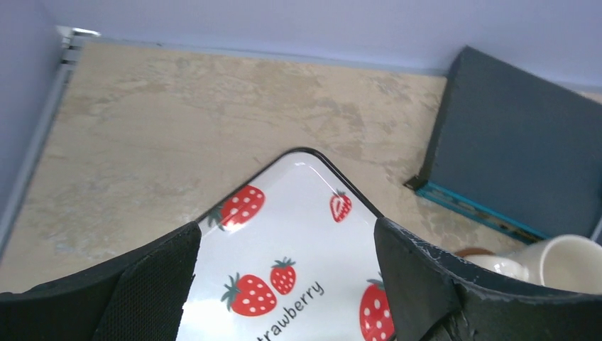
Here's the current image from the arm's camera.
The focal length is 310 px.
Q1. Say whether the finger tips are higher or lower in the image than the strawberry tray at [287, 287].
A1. higher

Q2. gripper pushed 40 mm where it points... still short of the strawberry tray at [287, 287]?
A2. yes

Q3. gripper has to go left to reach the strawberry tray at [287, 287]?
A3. yes

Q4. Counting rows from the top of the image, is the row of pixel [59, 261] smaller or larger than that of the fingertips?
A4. larger

